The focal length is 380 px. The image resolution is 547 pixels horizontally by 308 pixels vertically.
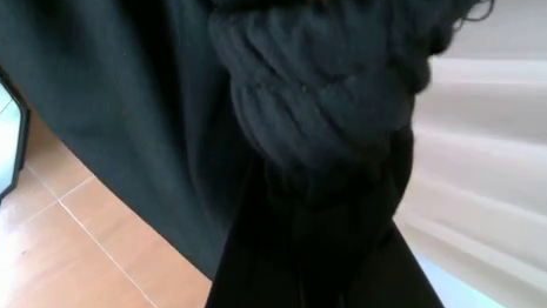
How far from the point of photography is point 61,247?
104.0 cm

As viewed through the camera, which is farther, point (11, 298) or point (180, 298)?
point (180, 298)

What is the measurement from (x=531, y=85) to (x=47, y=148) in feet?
3.420

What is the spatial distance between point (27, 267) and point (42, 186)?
23.9 cm

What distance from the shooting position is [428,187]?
1041 mm

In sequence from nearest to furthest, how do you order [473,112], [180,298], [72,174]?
[473,112], [72,174], [180,298]

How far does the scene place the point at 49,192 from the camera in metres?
0.987

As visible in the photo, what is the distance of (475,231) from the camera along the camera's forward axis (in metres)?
0.960

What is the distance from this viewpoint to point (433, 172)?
0.967m

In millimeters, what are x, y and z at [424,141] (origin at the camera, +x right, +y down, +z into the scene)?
(354, -30, 893)

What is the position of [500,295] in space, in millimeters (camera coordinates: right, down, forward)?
(605, 378, 1013)

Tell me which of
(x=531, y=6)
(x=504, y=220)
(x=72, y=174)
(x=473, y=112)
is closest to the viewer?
(x=531, y=6)

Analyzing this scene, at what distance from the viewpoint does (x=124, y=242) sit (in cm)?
110.6

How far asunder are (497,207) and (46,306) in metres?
1.194

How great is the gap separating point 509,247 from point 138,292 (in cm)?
101.9

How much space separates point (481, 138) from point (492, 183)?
134 millimetres

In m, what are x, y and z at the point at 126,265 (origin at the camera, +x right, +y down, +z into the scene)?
(-0.438, 0.330, 1.124)

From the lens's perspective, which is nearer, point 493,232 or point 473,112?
point 473,112

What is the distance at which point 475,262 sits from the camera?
104.9 cm

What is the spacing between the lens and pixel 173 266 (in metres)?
1.187

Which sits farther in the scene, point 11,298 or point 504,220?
point 11,298

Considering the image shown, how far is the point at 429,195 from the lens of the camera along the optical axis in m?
1.062

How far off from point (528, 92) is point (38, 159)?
106.4 centimetres
